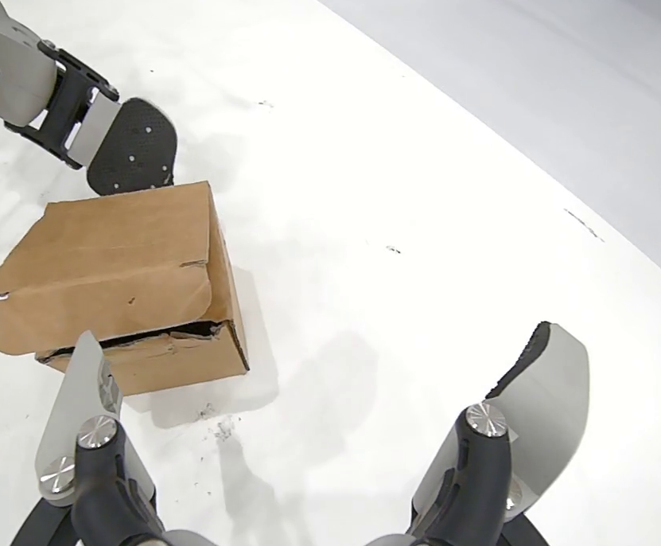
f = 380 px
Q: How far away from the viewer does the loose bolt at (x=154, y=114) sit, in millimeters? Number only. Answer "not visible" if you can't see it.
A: not visible
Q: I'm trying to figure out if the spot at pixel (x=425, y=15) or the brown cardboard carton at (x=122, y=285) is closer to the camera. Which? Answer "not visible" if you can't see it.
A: brown cardboard carton at (x=122, y=285)
